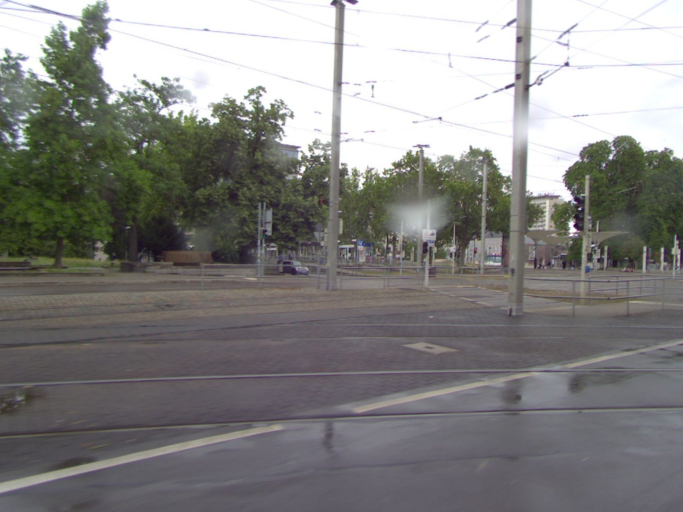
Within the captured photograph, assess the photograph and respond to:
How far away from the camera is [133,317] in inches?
412

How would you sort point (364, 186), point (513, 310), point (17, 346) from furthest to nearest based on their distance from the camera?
1. point (364, 186)
2. point (513, 310)
3. point (17, 346)

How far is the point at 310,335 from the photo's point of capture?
26.8 ft

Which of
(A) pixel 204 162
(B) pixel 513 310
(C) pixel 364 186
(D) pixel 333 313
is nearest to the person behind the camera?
(D) pixel 333 313

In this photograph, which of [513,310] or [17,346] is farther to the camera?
[513,310]

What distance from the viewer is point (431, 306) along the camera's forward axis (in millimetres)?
13324

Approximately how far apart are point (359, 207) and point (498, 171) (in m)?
24.7

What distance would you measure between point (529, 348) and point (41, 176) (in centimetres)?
2428

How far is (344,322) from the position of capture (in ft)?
32.1

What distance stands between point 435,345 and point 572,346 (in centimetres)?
218

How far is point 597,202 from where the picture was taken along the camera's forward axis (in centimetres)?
7904

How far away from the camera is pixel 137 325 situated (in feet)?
29.2

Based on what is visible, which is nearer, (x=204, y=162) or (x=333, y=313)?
(x=333, y=313)

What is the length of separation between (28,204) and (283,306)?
16.7 meters

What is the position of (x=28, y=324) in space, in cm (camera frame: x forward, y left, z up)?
(907, 638, -135)

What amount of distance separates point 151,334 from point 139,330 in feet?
1.37

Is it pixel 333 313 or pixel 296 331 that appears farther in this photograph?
pixel 333 313

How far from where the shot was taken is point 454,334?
28.1 feet

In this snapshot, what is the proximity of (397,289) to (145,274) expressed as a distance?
12.5 m

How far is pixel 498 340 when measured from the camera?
8.04 metres

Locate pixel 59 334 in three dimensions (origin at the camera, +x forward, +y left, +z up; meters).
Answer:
(7.84, 4.96, -1.32)

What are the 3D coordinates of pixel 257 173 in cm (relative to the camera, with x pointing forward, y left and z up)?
(3540, 661, 623)

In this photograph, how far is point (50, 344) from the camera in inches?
280
